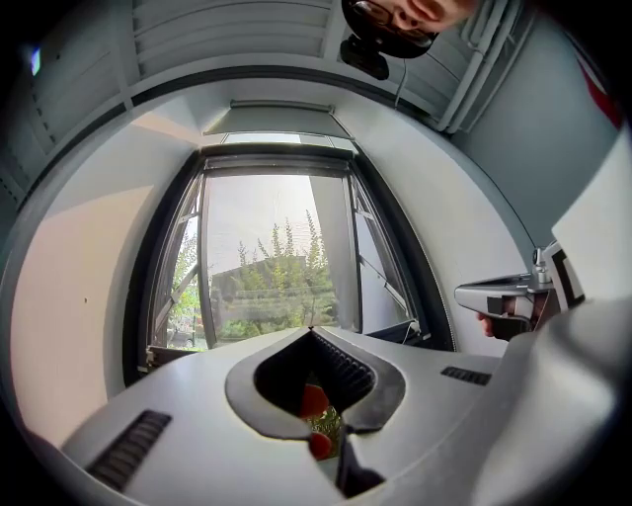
What's the as-the-crow-flies distance from the long pale housing @ x=276, y=121 to point x=366, y=184?
A: 61 cm
B: 26 cm
C: 17 cm
D: 40 cm
Answer: A
Which is closest to the camera between the long pale housing @ x=276, y=121 and point x=384, y=216?
A: point x=384, y=216
B: the long pale housing @ x=276, y=121
Answer: A
Work out how far point x=330, y=182 is from the camera's viewpoint.
A: 105 cm
B: 71 cm
C: 155 cm
Answer: B
Check: point x=345, y=326 nearer than 36 cm to camera?
A: Yes
B: No
Answer: B
Point x=349, y=161 to point x=264, y=232, how far?
A: 81 cm
B: 52 cm
C: 128 cm
D: 33 cm
Answer: B
Is distance camera to point x=220, y=243 smaller than 120 cm?
A: No
B: Yes
Answer: B
Distance from camera to point x=366, y=184: does it exceed 30 cm?
A: No
B: Yes
Answer: B
Say the depth of point x=264, y=232.
A: 36 cm
B: 62 cm
Answer: B
